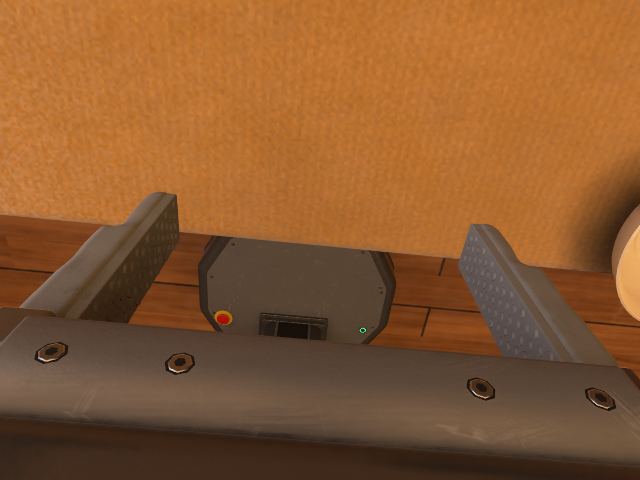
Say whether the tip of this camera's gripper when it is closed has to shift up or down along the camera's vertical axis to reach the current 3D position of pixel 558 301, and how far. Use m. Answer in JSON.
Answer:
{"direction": "down", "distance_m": 0.021}

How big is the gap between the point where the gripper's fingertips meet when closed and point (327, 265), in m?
0.873

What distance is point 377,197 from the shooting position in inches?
16.22

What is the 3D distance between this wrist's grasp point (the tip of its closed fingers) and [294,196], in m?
0.254

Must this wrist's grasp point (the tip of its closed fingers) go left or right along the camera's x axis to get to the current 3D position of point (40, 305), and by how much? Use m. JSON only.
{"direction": "left", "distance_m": 0.065}

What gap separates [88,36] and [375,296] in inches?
33.96

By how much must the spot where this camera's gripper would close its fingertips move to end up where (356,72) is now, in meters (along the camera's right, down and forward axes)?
(0.030, -0.138, 0.192)

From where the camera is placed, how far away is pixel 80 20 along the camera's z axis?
0.340m

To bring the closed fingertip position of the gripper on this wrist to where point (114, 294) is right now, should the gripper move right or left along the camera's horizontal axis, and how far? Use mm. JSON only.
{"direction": "left", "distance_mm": 56}

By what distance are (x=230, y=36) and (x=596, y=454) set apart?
0.363m

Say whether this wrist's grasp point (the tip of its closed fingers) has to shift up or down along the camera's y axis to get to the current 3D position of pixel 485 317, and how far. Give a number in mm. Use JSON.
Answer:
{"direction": "down", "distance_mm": 29}

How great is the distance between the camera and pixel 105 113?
376 millimetres

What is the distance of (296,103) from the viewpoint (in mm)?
369

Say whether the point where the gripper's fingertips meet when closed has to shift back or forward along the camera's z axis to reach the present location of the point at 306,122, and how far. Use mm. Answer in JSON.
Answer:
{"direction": "forward", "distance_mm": 213}

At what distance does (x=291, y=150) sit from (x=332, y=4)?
0.405ft

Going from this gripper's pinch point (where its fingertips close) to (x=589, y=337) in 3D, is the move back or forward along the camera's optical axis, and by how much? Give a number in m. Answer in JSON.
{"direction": "back", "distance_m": 0.058}

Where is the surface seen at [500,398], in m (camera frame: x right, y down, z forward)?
(0.030, 0.026, 0.070)

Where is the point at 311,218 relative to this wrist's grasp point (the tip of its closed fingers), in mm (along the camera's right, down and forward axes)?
(-10, -18, 261)

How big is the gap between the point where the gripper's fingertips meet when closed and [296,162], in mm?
243

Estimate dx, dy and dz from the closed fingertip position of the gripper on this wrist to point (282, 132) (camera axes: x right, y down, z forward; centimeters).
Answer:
(-3.5, -9.4, 21.8)
